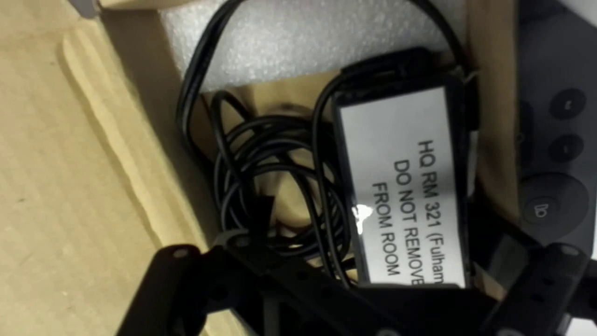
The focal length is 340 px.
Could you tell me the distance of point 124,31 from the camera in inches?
4.79

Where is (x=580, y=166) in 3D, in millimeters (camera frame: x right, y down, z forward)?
(120, -1, 147)

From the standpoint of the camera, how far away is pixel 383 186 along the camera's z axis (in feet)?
0.435

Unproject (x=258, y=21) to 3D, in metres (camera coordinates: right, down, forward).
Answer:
(-0.017, -0.060, 0.139)

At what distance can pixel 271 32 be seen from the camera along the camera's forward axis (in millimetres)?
140

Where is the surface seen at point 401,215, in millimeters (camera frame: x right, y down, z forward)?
(40, 18, 136)

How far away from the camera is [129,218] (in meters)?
0.140

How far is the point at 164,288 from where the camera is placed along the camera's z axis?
0.092 meters

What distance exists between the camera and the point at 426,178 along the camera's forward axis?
12.9cm

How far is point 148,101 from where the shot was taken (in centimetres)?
13.2

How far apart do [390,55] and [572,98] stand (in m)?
0.074

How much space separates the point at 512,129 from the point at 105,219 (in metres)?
0.157

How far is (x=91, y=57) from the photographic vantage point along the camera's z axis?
11.8 cm

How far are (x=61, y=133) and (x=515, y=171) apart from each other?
6.47 inches

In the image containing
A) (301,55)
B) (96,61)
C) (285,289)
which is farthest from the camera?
(301,55)

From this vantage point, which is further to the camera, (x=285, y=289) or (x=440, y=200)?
(x=440, y=200)

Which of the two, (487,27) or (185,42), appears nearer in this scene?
(487,27)

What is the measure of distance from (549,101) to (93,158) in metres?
0.179

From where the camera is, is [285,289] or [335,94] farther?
[335,94]

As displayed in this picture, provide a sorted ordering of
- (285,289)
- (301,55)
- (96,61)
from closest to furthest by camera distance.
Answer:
(285,289), (96,61), (301,55)

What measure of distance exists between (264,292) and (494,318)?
0.185 ft

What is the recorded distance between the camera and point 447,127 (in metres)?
0.121

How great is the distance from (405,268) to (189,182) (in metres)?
0.100
